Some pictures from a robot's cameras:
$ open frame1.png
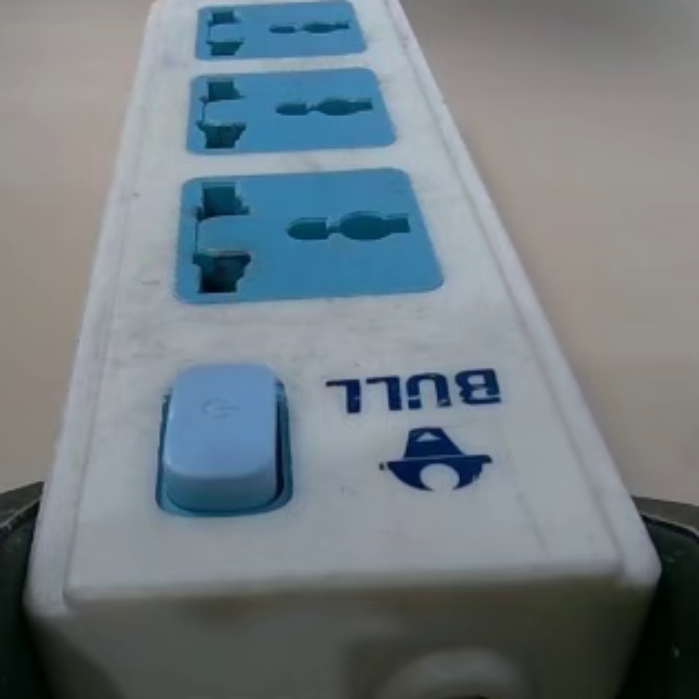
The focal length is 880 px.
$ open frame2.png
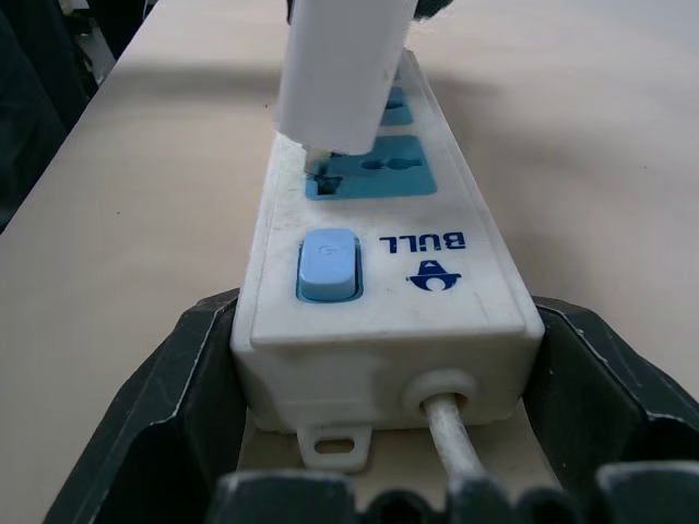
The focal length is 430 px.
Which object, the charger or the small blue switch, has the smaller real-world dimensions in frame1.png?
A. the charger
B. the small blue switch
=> B
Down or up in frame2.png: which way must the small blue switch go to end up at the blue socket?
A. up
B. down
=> A
